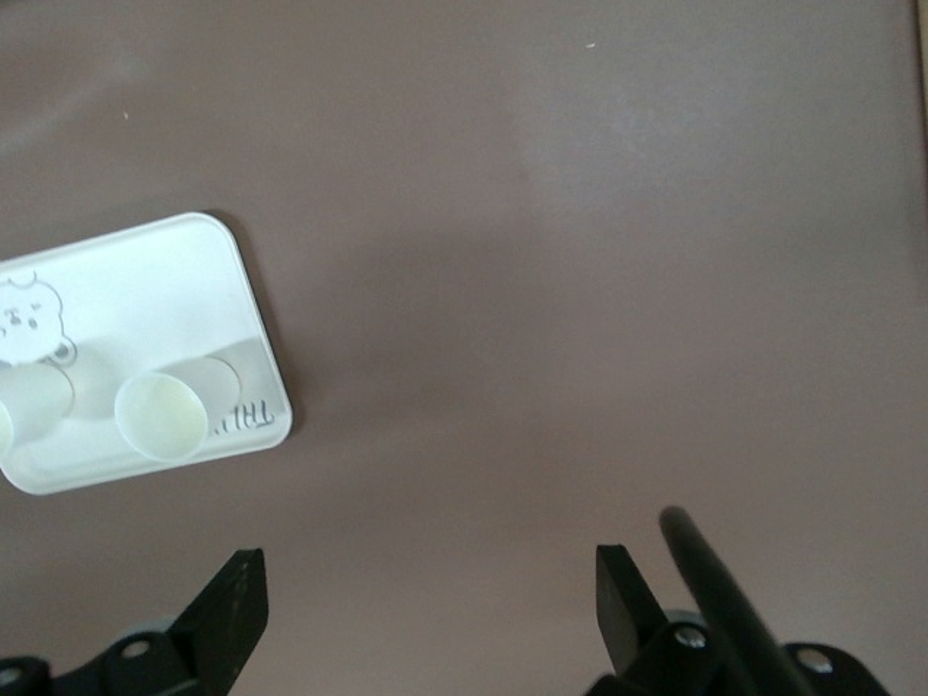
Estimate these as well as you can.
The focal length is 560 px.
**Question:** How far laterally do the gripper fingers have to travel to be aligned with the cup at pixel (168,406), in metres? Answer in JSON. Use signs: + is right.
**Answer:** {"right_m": -0.238}

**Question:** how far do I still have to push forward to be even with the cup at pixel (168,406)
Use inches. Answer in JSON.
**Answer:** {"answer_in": 12.2}

